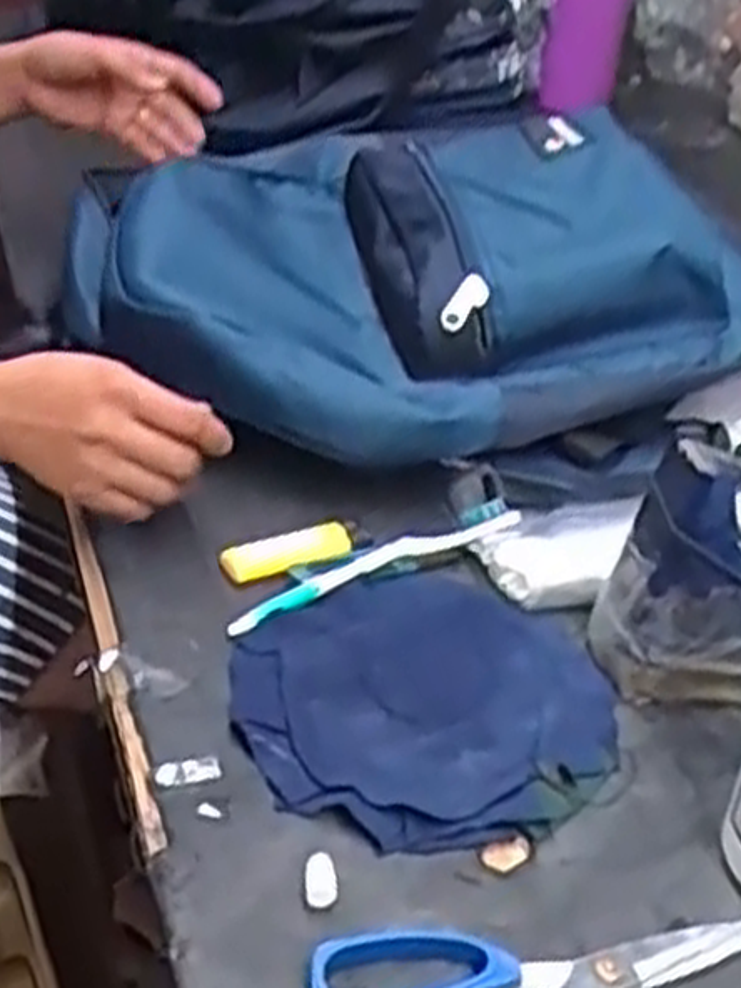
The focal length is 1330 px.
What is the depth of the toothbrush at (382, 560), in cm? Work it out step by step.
Edge pixels: (228, 625), (517, 510)
True span across the view ≈ 16.0 cm
Span in the image = √((517 - 228)² + (625 - 510)²) = 311 px
Distance from the camera = focal length · true span / span in the image = 1330 · 16.0 / 311 = 68.4 cm
